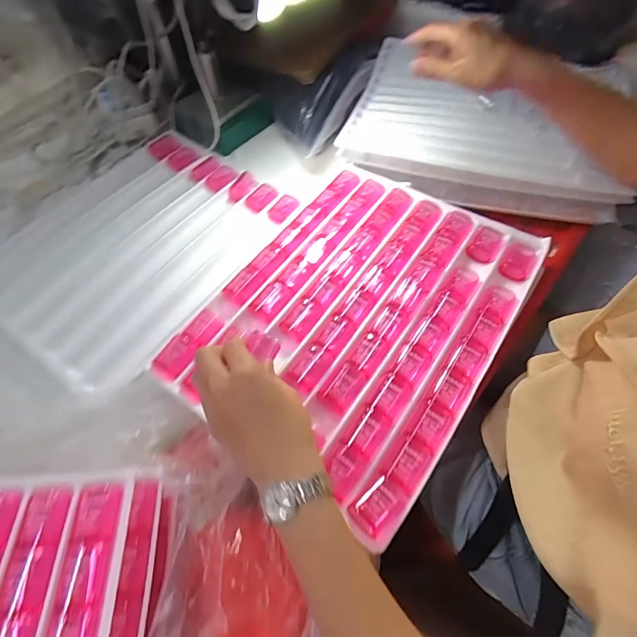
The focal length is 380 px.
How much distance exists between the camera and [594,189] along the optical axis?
0.492 m

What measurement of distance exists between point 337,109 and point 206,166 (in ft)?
0.757

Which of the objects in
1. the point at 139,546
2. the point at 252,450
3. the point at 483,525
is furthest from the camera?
the point at 483,525

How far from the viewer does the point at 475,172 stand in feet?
1.709

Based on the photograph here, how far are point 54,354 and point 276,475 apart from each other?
358 millimetres

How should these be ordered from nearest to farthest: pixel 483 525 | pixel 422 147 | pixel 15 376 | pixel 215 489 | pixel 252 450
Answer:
pixel 252 450 → pixel 215 489 → pixel 483 525 → pixel 15 376 → pixel 422 147

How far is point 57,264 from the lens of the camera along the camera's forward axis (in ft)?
1.673

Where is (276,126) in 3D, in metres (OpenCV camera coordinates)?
(-0.076, -0.344, 0.684)

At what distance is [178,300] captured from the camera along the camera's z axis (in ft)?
1.604

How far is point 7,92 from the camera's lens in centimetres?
69.1

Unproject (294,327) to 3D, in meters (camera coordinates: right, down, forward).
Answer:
(-0.026, 0.010, 0.418)

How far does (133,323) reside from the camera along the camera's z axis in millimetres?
483

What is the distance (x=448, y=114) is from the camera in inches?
22.51

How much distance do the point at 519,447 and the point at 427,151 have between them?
0.401 meters

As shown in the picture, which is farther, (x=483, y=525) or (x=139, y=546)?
(x=483, y=525)

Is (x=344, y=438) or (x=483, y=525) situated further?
(x=483, y=525)

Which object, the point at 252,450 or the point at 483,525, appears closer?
the point at 252,450

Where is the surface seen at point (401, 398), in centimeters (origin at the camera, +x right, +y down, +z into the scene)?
(8.0, 7.8, 36.8)

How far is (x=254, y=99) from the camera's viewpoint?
2.204ft

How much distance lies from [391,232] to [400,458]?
27.5cm

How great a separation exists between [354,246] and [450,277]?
12.1 cm

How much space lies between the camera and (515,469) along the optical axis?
1.081 feet

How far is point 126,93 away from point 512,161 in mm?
661
